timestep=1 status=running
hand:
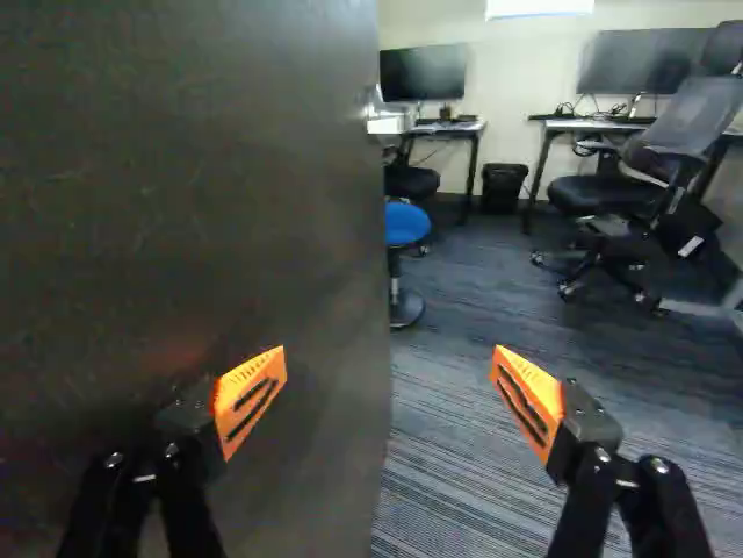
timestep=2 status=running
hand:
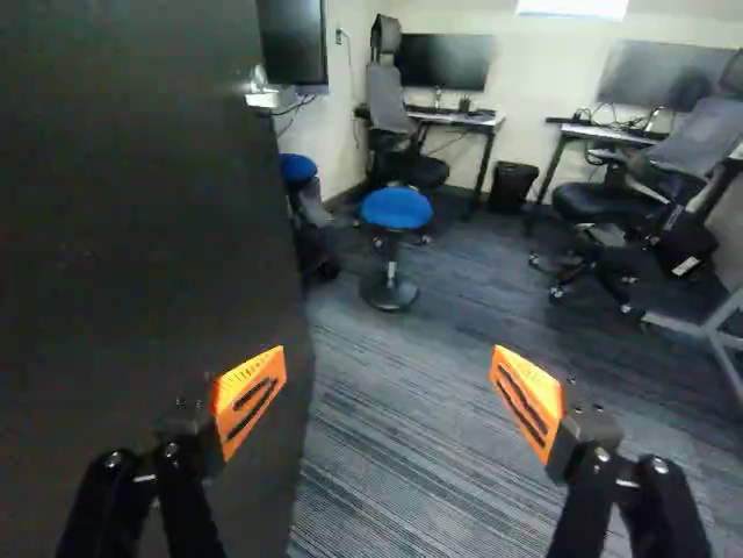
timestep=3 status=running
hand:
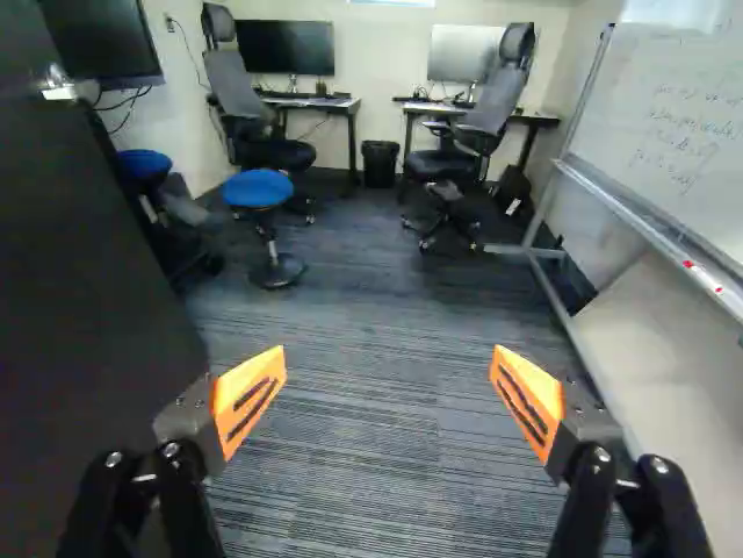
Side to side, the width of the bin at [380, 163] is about 0.32 metres.
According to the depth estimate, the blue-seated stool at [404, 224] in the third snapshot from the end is 1.18 metres from the camera.
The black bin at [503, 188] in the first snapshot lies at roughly 2.48 metres from the camera.
